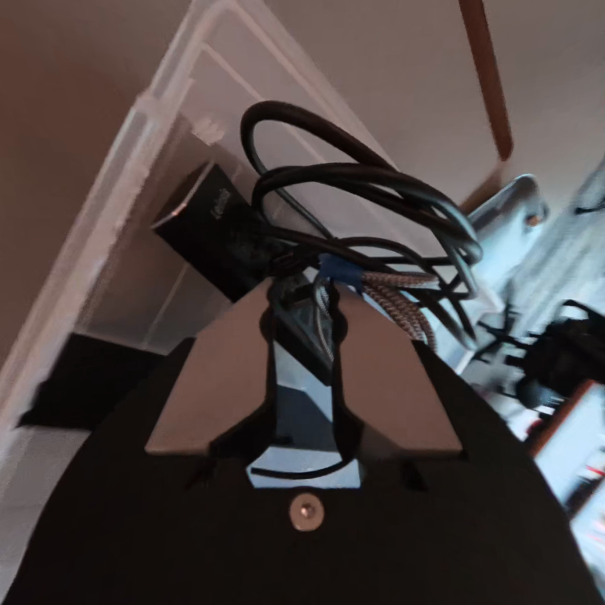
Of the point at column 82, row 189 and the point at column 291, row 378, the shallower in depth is the point at column 82, row 189.
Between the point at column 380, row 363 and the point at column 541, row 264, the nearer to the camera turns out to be the point at column 380, row 363.
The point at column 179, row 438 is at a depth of 65mm.
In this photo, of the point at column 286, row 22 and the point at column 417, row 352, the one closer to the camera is the point at column 417, row 352.
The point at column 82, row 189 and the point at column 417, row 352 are 171mm apart.
